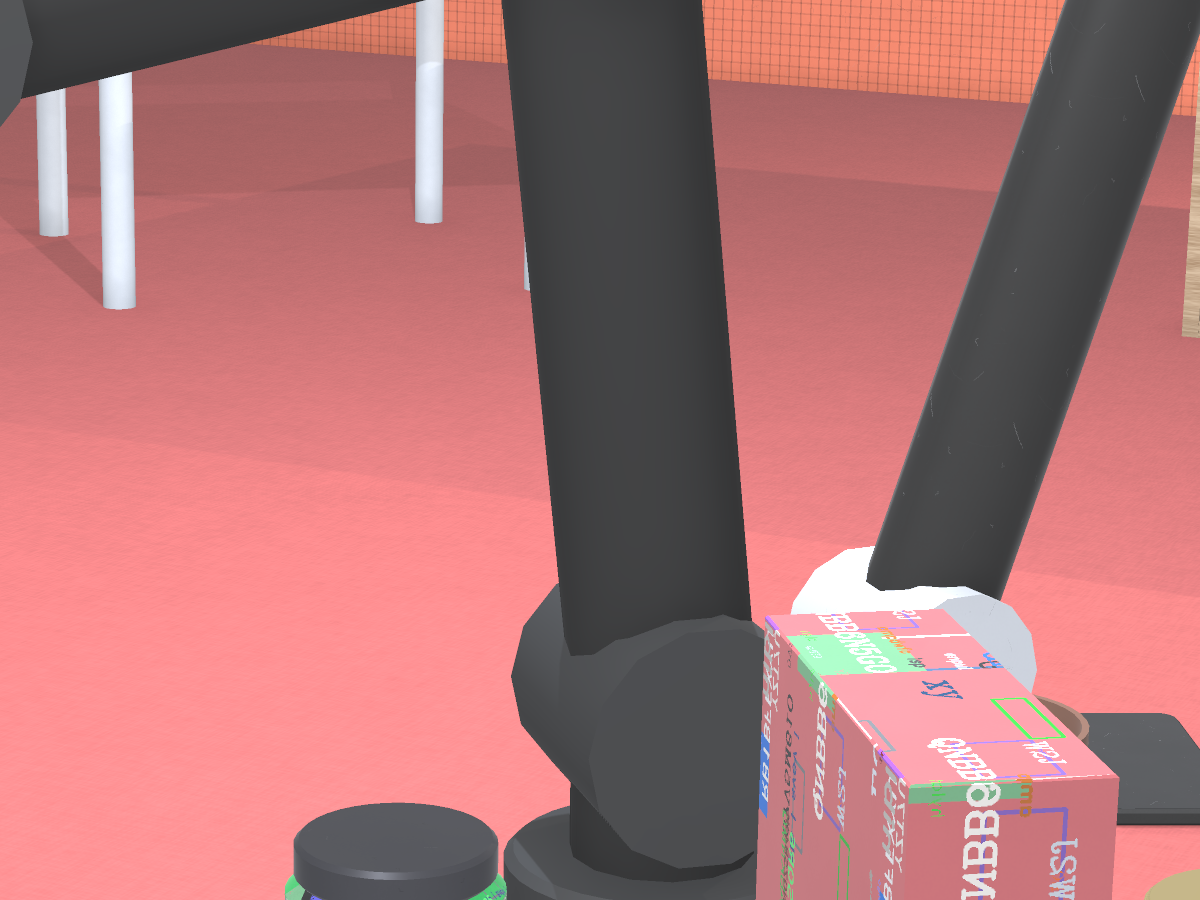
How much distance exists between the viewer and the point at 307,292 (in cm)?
269.1

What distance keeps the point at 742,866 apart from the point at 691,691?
9.8 cm

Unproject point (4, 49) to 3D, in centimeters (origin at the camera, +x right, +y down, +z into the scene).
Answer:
(-22.5, -15.1, 114.0)

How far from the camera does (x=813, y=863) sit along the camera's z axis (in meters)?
0.919

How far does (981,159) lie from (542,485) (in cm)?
167.5

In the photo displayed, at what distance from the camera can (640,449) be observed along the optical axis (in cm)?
120.5

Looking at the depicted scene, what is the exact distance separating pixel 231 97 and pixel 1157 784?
275.1cm

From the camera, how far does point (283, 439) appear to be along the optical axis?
7.046 ft

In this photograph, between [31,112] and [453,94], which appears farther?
[453,94]

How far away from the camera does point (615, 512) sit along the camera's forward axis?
3.982 ft

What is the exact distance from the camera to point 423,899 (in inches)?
42.14

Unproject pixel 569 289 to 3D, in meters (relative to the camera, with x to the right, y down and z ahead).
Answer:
(-0.012, -0.063, 1.195)

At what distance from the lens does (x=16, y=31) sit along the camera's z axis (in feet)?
3.740

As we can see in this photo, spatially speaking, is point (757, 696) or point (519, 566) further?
point (519, 566)

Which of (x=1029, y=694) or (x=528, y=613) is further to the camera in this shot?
(x=528, y=613)

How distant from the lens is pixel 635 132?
117.2 cm

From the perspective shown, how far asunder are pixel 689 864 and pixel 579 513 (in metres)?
0.151
